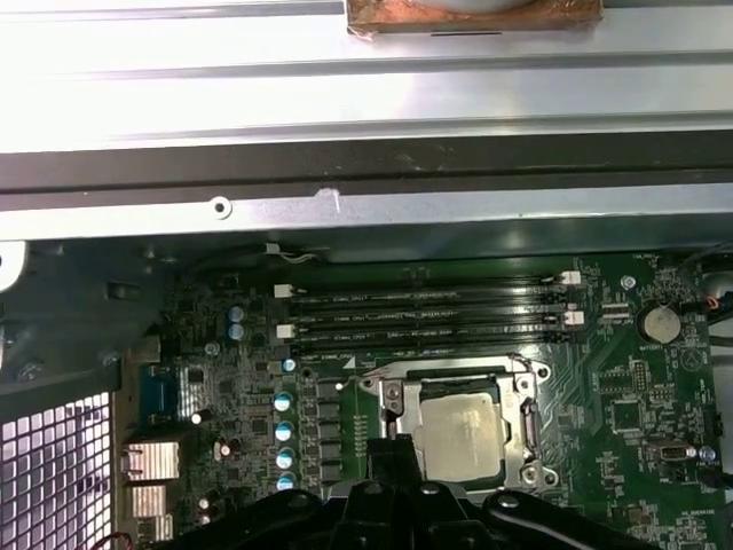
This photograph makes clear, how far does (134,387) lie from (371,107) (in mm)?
203

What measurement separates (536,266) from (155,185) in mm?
205

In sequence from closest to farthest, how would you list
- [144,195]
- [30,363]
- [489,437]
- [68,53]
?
[144,195] → [30,363] → [489,437] → [68,53]

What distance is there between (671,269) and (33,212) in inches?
11.29

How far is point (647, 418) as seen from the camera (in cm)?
24.4

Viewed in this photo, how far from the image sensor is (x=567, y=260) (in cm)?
24.8

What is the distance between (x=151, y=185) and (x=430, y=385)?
0.18 meters

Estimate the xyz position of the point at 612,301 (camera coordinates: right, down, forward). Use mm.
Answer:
(136, 12, 248)

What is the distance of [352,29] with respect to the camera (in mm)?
272

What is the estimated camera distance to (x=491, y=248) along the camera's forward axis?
219mm

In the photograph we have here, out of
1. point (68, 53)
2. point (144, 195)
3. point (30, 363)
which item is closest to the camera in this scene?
point (144, 195)

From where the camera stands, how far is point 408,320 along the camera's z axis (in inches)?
9.54

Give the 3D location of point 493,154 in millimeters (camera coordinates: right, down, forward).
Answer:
(28, -27, 97)

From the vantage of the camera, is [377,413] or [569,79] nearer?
[377,413]

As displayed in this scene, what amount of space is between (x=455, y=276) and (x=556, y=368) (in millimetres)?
74

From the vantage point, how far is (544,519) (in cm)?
10.0

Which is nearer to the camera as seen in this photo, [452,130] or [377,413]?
[377,413]

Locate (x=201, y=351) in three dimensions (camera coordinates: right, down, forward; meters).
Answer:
(-0.086, 0.038, 0.240)

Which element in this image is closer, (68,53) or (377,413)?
(377,413)

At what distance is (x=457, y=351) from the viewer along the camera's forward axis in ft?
0.79

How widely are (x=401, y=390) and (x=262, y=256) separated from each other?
9.8cm

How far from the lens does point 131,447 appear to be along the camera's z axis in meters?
0.21

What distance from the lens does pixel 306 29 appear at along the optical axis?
27.7 cm
